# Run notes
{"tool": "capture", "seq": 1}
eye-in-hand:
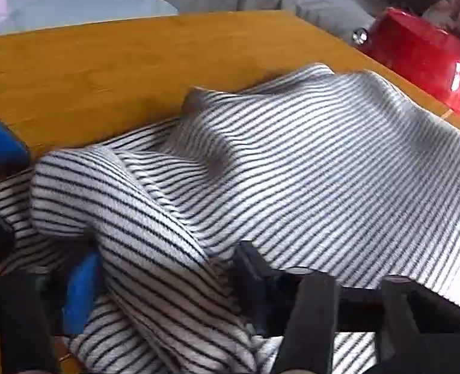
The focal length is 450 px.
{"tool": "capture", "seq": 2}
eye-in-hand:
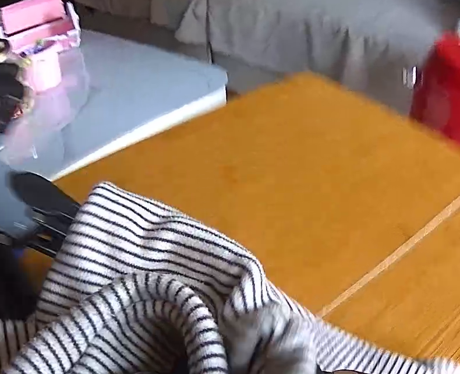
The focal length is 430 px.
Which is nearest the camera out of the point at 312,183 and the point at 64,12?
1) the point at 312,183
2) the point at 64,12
1)
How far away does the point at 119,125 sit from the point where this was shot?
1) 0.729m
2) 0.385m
1)
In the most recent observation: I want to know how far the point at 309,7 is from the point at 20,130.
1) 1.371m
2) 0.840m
2)
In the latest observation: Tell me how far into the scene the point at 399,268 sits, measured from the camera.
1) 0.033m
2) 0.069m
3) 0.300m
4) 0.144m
3)
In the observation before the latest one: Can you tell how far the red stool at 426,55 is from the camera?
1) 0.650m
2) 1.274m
1)
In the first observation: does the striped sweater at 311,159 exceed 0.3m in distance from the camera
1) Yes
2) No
2)
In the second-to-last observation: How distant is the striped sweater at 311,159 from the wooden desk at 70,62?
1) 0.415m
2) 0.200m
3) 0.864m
2)
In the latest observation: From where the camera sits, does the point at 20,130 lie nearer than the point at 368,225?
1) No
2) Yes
1)
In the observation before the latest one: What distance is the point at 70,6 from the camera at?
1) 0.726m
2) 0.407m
1)
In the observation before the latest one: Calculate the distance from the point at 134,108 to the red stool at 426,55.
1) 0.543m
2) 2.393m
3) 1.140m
1)
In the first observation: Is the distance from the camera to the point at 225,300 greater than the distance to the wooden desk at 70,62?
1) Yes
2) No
2)
